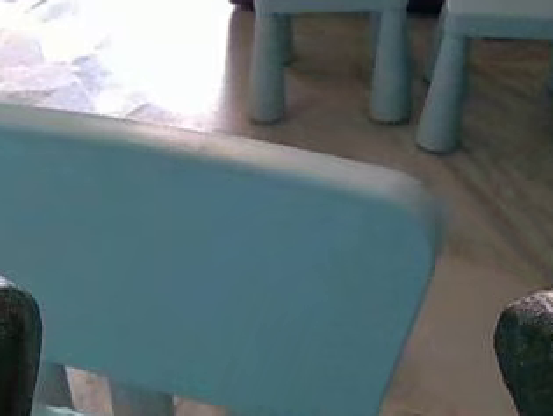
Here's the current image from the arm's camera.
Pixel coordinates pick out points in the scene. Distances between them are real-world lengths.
Input: Please give distance of pixel (50,200) from pixel (118,150).
Output: Roughly 62 mm in a straight line.
Input: How far is pixel (67,160) from where the picture was taken?
Output: About 386 mm.
Input: dist pixel (522,351) to pixel (381,378)?
Output: Looks like 312 mm.
Input: What's the depth of pixel (522,351) in this frame?
Output: Approximately 100 mm.
Input: How far apart, point to point, are pixel (6,415) and pixel (67,160)?
Output: Around 317 mm, point to point.
